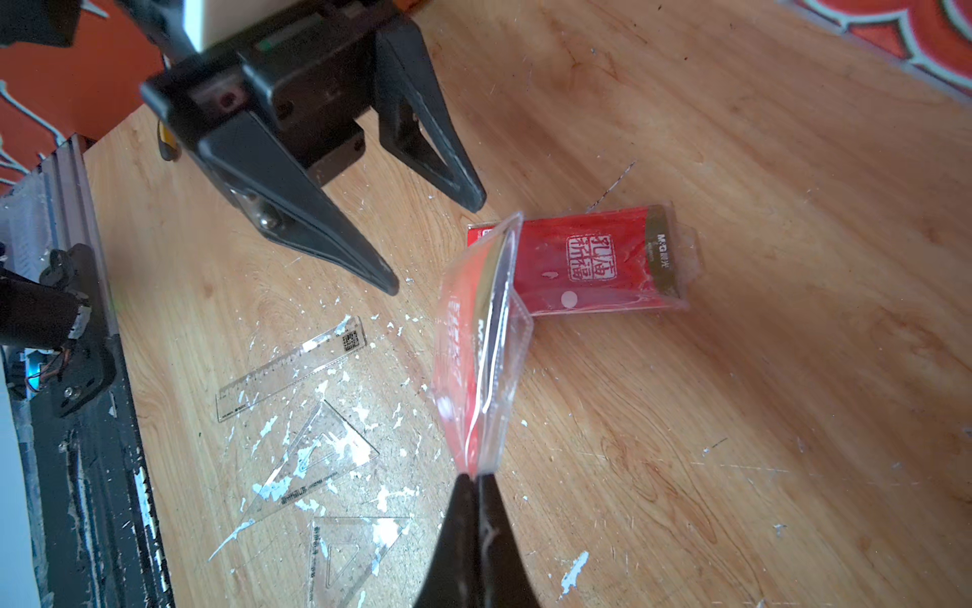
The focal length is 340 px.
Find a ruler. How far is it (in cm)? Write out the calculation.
Position in the image: (329, 347)
Edge pixels: (216, 410), (362, 328)
Apparent size = sqrt((362 - 216)^2 + (410 - 328)^2) = 167 px
Real size: about 16.1 cm
Distance from the camera = focal length * real size / apparent size = 340 * 16.1 / 167 = 32.8 cm
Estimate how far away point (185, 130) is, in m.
0.118
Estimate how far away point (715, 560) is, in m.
0.203
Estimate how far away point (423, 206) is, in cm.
32.0
